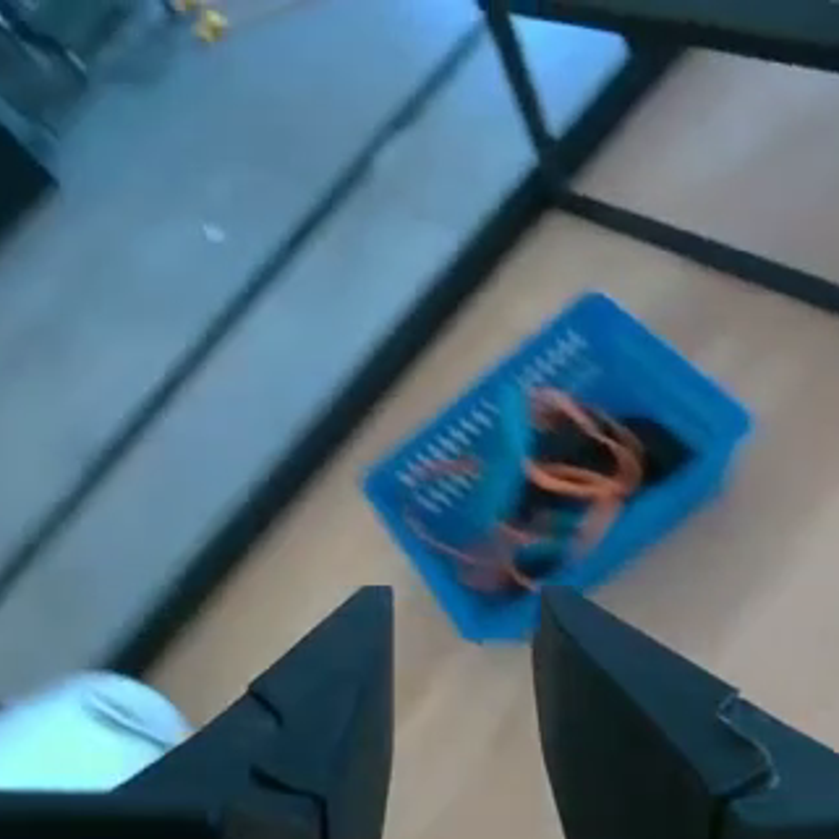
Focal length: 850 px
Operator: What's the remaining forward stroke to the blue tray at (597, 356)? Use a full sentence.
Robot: The along-axis distance from the fingertips to the blue tray at (597, 356) works out to 13.3 in.
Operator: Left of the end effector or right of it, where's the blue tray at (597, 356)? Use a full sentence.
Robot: Relative to the end effector, the blue tray at (597, 356) falls on the right.
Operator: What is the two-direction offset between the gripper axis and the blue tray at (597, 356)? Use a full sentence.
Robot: To line the gripper up with the blue tray at (597, 356) in its own frame, it should move 3.9 in to the right and 1.4 in down.
